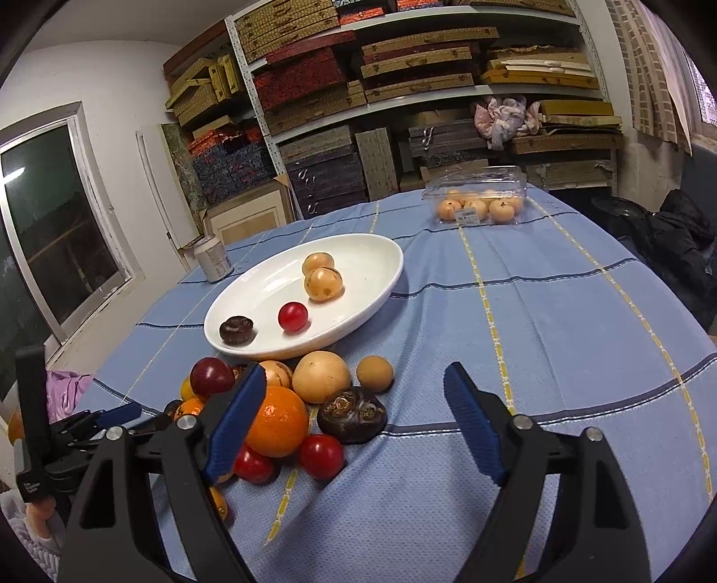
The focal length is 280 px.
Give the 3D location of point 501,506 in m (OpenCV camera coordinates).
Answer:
(0.033, 0.047, 0.041)

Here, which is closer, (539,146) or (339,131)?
(539,146)

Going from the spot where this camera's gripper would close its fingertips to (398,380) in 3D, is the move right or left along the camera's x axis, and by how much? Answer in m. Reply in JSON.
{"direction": "right", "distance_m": 0.033}

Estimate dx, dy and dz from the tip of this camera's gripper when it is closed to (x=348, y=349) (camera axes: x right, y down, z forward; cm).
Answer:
(-0.6, 1.4, 12.5)

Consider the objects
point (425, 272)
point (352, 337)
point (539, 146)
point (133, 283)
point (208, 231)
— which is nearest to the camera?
point (352, 337)

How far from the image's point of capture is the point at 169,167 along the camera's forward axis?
1.269m

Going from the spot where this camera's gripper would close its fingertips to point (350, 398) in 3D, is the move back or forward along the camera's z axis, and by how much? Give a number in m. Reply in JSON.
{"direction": "forward", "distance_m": 0.053}

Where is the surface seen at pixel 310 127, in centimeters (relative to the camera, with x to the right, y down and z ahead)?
(-21.8, -84.6, 119.2)

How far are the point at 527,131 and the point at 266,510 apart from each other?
145.8 centimetres

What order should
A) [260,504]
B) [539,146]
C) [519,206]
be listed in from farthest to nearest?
1. [539,146]
2. [519,206]
3. [260,504]

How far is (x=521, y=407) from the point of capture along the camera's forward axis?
0.494 feet

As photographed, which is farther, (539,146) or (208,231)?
(208,231)

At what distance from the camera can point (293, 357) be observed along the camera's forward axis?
250mm

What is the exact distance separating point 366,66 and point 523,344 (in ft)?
4.431

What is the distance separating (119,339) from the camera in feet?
3.274

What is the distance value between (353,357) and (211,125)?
1.813m

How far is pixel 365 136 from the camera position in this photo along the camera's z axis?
1.212 m

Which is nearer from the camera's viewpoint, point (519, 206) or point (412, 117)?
point (519, 206)

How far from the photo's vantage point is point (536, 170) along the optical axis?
0.995 m

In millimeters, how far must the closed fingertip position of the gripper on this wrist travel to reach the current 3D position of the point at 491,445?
76

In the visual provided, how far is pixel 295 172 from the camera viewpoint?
1.362m

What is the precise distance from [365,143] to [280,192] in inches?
19.91

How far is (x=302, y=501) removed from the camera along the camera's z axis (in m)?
0.140

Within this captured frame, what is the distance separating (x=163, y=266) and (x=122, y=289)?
301 mm

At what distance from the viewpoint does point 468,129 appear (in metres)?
1.063

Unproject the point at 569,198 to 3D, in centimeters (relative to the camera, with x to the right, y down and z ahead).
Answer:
(110.5, -49.6, 102.6)

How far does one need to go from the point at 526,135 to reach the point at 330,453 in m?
1.387
